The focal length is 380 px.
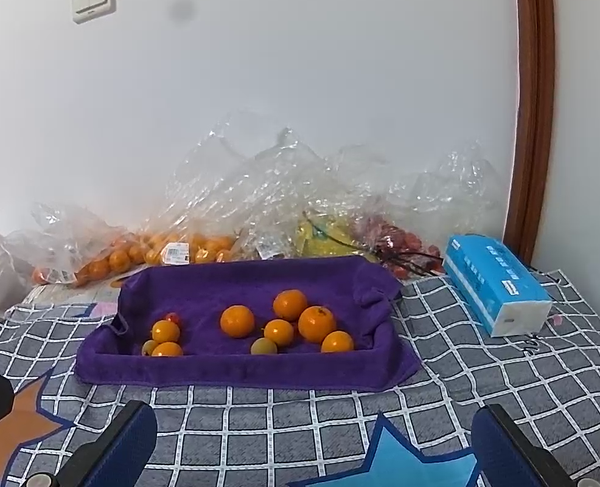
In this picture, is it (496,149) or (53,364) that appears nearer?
(53,364)

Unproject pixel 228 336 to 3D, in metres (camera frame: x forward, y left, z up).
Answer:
(0.437, 0.087, -0.111)

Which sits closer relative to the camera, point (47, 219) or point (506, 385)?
point (506, 385)

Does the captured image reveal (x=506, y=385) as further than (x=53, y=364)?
No

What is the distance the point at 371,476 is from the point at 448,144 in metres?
0.585

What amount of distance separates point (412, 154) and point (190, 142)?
398mm

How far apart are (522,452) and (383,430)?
262 millimetres

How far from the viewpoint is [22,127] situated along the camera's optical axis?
0.587 m

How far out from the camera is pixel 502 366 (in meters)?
0.346

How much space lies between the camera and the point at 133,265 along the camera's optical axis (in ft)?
2.093

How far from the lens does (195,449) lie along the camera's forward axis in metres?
0.293

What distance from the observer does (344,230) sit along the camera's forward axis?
57.7 cm

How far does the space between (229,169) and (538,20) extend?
2.073 ft

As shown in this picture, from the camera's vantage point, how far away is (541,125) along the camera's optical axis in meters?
0.575

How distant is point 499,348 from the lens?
0.381m

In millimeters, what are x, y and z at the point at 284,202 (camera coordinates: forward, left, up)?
(596, 25, 66)

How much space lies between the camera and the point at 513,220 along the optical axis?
2.247 ft

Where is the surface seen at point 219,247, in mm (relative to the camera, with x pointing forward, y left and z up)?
(610, 132, -4)

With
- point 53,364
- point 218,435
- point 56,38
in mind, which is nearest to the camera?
point 218,435

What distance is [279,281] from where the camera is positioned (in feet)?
1.764

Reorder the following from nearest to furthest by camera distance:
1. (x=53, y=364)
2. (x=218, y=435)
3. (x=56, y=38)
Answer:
1. (x=218, y=435)
2. (x=53, y=364)
3. (x=56, y=38)

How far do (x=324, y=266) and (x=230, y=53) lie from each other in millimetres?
392

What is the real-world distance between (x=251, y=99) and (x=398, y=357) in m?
0.476
